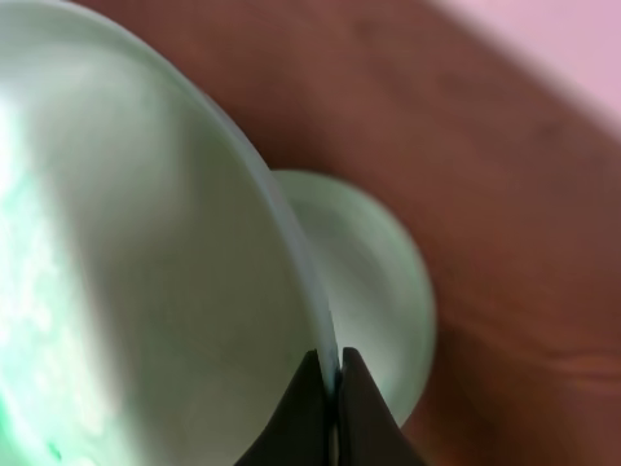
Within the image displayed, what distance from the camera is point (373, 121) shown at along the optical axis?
0.39m

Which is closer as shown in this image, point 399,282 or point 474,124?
point 399,282

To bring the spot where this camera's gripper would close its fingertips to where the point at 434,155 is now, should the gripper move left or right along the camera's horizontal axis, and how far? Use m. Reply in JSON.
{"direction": "right", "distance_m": 0.120}

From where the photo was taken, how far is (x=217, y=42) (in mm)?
342

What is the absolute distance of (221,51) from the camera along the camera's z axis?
34.1 cm

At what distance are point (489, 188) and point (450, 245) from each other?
9.3 cm

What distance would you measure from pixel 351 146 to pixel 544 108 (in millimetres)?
293

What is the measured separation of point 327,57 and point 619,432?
0.47 meters

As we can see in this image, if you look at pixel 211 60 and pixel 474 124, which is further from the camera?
pixel 474 124

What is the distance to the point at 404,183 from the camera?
38.5 centimetres

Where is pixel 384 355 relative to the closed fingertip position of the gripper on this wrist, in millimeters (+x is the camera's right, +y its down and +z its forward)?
(54, 60, 226)

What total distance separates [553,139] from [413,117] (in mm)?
214

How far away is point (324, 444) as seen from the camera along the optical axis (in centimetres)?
6.3

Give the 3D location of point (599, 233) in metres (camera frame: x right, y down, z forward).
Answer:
(0.354, 0.001, 0.498)

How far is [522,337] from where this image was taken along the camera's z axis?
395 millimetres

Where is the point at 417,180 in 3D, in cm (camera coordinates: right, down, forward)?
(10.1, -5.0, 39.3)

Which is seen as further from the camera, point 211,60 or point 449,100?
point 449,100

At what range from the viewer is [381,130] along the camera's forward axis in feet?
1.28

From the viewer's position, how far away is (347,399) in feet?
0.23

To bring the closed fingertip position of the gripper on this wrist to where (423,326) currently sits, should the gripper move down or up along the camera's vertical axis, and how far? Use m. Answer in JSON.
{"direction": "down", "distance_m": 0.044}

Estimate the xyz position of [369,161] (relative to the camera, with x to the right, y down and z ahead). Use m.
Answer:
(0.053, -0.064, 0.375)

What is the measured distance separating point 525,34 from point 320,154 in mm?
293

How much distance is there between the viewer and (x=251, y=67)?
349 millimetres

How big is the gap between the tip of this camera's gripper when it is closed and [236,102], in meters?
0.28

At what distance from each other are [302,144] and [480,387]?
0.26 metres
